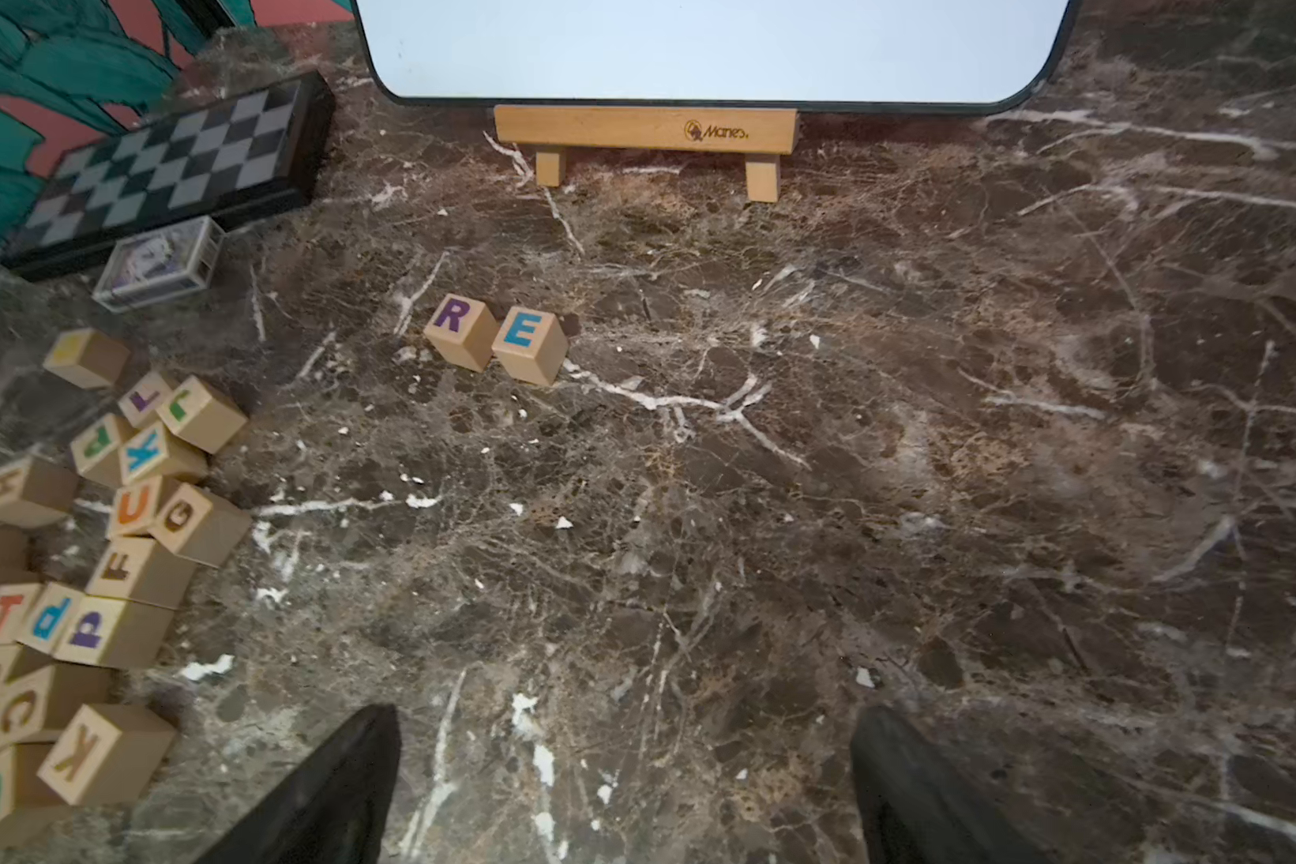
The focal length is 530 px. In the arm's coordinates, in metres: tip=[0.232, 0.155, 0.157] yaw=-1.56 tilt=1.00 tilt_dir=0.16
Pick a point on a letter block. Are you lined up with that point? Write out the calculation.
Letter block: pixel (104, 759)
Where the gripper would land if it went straight down: (704, 742)
Error right in the picture ≈ -0.269 m
Error up in the picture ≈ -0.009 m
Picture right, in the arm's axes = (cos(yaw), sin(yaw)) = (cos(-1.56), sin(-1.56)) = (0.011, -1.000)
Picture up, in the arm's axes = (-sin(yaw), cos(yaw)) = (1.000, 0.011)
Move = error right × picture right + error up × picture up = -0.269 × (0.011, -1.000) + (-0.009) × (1.000, 0.011) = (-0.012, 0.269) m
Goal = tip + move = (0.232, 0.155) + (-0.012, 0.269) = (0.220, 0.424) m
Distance to move = √((-0.012)² + 0.269²) = 0.269 m
Lined up (within 0.02 m)? 0.269 ≥ 0.02, so no
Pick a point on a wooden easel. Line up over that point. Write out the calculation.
Wooden easel: pixel (757, 134)
Where the gripper would land if it went straight down: (704, 742)
Error right in the picture ≈ 0.056 m
Error up in the picture ≈ 0.281 m
Picture right, in the arm's axes = (cos(yaw), sin(yaw)) = (cos(-1.56), sin(-1.56)) = (0.011, -1.000)
Picture up, in the arm's axes = (-sin(yaw), cos(yaw)) = (1.000, 0.011)
Move = error right × picture right + error up × picture up = 0.056 × (0.011, -1.000) + 0.281 × (1.000, 0.011) = (0.282, -0.053) m
Goal = tip + move = (0.232, 0.155) + (0.282, -0.053) = (0.514, 0.102) m
Distance to move = √(0.282² + (-0.053)²) = 0.287 m
Already lined up (within 0.02 m)? 0.287 ≥ 0.02, so no
